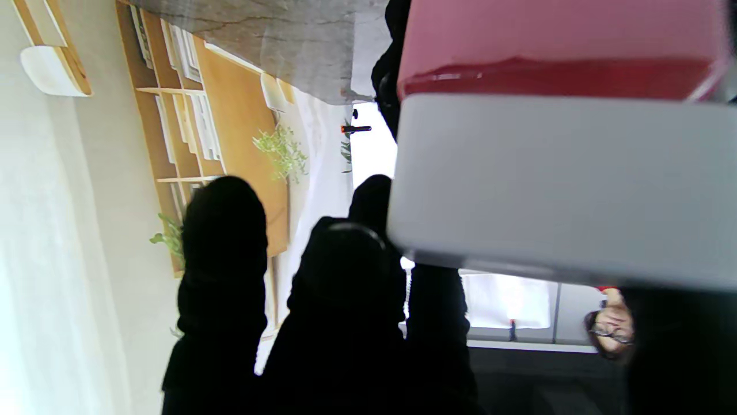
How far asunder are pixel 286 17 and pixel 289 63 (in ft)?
0.557

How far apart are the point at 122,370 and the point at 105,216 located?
0.491 feet

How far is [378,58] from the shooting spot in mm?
553

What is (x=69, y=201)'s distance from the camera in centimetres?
28.4

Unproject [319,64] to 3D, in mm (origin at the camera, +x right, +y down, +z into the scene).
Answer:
(-78, -272, 588)

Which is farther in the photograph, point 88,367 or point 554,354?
point 554,354

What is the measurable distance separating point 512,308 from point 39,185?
1.908 metres

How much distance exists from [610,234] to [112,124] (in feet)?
1.398

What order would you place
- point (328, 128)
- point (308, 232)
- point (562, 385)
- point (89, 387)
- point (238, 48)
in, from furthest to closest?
point (562, 385) → point (328, 128) → point (308, 232) → point (238, 48) → point (89, 387)

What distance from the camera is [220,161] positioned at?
458 mm

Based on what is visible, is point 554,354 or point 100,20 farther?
point 554,354

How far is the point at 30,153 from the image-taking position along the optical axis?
265 mm

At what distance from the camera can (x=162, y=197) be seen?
365 mm

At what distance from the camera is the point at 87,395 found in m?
0.270

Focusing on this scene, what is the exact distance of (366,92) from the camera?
0.770 m

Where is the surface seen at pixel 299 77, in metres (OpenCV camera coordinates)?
(-0.130, -0.279, 0.663)

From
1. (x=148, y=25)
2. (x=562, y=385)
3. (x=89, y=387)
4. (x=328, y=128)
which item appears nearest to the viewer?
(x=89, y=387)

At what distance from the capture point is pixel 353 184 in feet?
3.205

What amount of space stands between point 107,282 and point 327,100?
2.204 feet

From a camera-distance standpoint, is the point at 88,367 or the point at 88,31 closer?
the point at 88,367

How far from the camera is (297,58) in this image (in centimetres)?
55.6

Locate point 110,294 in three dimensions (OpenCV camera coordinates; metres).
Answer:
(-0.240, 0.082, 0.299)

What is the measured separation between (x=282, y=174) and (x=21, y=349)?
41.4 centimetres
